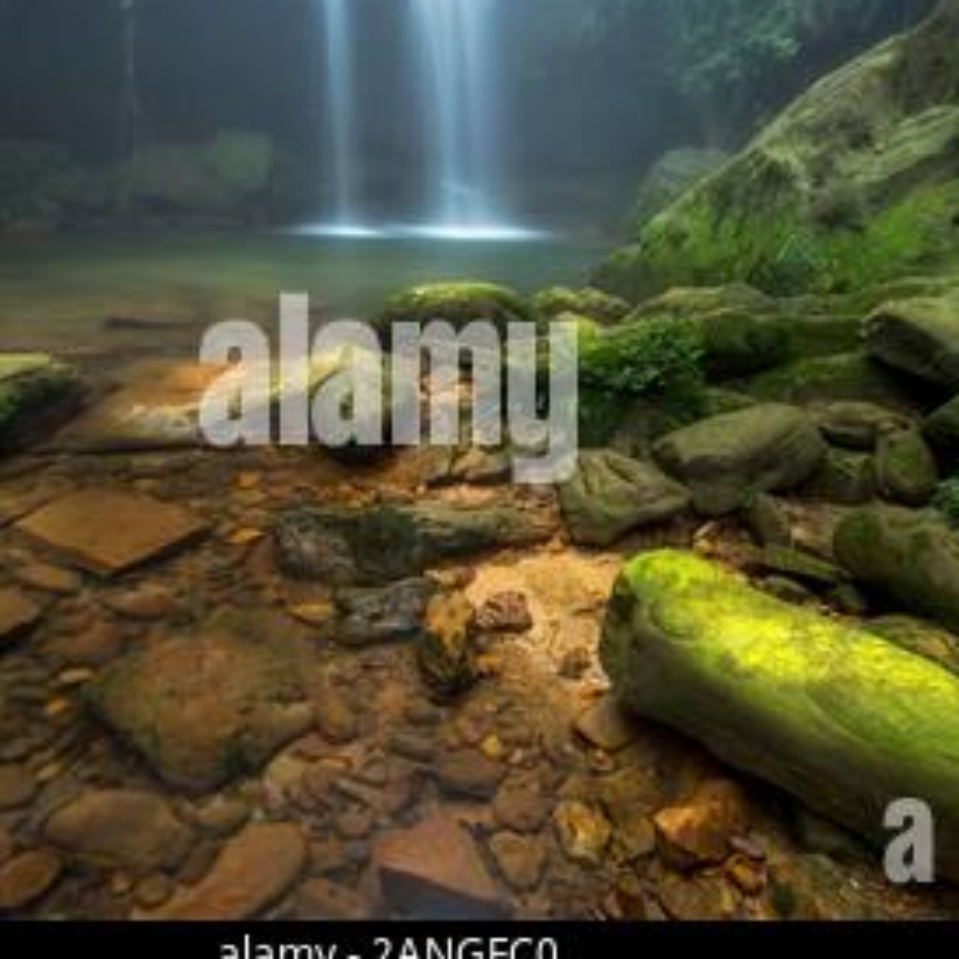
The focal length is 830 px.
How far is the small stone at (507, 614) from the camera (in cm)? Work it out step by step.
Edges: (475, 614), (532, 614)
Actual span ≈ 24.1 cm
Apparent span = 532 - 475 = 57 px
Distance = focal length · actual span / apparent span = 830 · 24.1 / 57 = 350.9 cm
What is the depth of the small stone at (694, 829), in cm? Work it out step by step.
Edges: (652, 822), (746, 822)
Actual span ≈ 27.7 cm
Apparent span = 746 - 652 = 94 px
Distance = focal length · actual span / apparent span = 830 · 27.7 / 94 = 244.6 cm
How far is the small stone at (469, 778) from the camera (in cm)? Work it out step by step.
Edges: (434, 774), (504, 774)
Actual span ≈ 23.5 cm
Apparent span = 504 - 434 = 70 px
Distance = focal length · actual span / apparent span = 830 · 23.5 / 70 = 278.6 cm
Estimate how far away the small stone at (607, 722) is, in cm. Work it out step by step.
Edges: (590, 705), (625, 746)
Actual span ≈ 18.7 cm
Apparent span = √((625 - 590)² + (746 - 705)²) = 54 px
Distance = focal length · actual span / apparent span = 830 · 18.7 / 54 = 287.4 cm
